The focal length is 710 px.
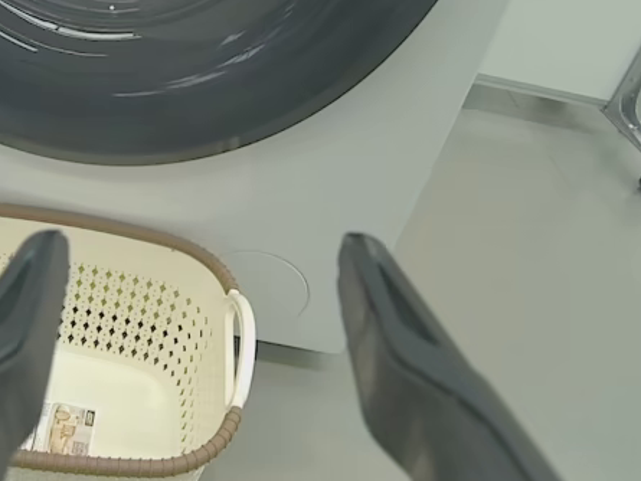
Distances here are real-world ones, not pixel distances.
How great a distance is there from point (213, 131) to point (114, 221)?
156mm

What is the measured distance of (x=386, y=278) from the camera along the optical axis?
0.098 metres

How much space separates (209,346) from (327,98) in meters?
0.239

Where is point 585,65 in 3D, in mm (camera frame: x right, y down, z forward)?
(471, -314, 1309)

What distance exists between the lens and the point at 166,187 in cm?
57.9

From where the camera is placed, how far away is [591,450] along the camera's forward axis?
0.777m

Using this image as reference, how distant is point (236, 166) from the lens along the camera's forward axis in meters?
0.568

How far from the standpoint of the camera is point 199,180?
576 mm

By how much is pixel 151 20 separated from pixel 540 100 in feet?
3.683

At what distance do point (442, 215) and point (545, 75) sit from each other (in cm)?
44.7

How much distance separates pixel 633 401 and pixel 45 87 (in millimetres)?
711

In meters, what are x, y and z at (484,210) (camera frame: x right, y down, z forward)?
(0.237, -0.045, 1.077)

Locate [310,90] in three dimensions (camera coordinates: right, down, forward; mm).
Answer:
(-6, -104, 484)

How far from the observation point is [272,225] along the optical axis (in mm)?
612

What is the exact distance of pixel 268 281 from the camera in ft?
2.155

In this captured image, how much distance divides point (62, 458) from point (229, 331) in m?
0.172

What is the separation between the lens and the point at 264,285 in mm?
659

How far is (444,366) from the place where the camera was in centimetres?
8.5
